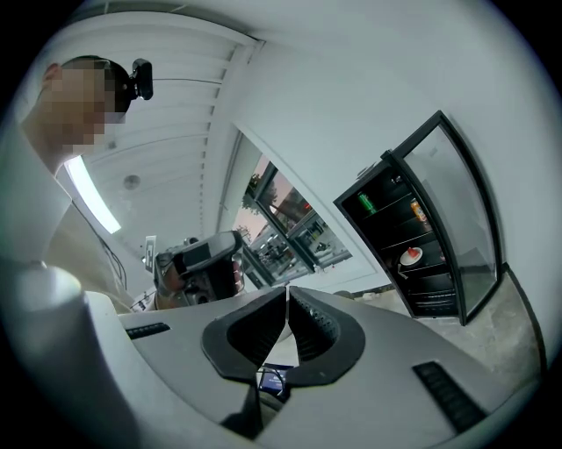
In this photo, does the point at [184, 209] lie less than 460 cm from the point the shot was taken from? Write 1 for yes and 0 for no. 1
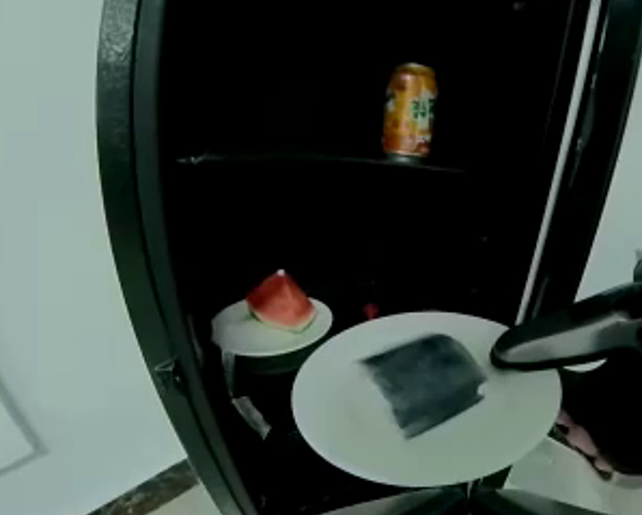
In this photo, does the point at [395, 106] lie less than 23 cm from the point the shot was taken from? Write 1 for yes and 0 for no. 0
